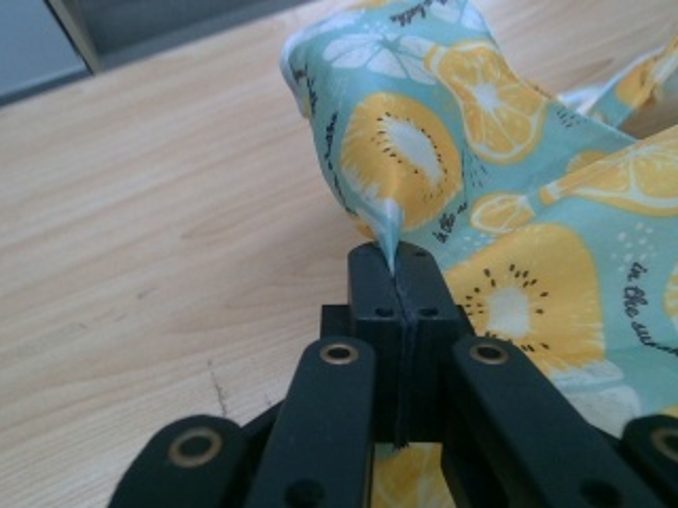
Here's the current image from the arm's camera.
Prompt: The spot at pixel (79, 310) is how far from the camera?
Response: Approx. 25.0 cm

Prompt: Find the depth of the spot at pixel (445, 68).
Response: Approx. 16.7 cm

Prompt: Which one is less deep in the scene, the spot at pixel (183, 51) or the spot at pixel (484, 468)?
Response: The spot at pixel (484, 468)

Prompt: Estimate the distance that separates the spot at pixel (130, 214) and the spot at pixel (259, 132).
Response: Approx. 10.0 cm

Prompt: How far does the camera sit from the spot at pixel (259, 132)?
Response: Approx. 31.3 cm

